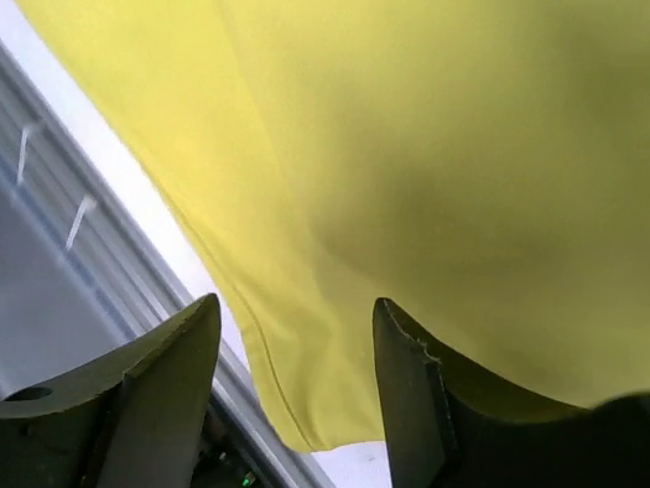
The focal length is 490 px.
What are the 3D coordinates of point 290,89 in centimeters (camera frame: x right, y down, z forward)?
(-1.2, -5.5, 17.4)

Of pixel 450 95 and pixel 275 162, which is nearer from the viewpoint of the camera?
pixel 450 95

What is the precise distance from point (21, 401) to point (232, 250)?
0.157 m

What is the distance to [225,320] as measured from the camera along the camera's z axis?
30.2cm

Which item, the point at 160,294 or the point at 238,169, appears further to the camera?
the point at 160,294

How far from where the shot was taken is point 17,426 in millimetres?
48

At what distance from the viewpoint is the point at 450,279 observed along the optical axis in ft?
0.572

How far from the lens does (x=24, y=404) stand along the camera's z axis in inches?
2.60

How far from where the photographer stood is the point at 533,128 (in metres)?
0.142

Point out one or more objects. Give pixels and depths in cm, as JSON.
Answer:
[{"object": "trousers", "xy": [452, 136], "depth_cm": 15.3}]

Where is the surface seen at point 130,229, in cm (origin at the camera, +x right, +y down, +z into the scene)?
(-13.3, -1.0, 32.9)

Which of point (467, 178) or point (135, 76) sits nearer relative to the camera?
point (467, 178)

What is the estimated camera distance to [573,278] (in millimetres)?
156

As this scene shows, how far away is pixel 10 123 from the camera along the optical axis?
1.201ft

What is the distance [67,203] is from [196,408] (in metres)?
0.308

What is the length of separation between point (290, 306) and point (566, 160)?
127mm

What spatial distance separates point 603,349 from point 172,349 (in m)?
0.137

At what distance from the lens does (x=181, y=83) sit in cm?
20.6
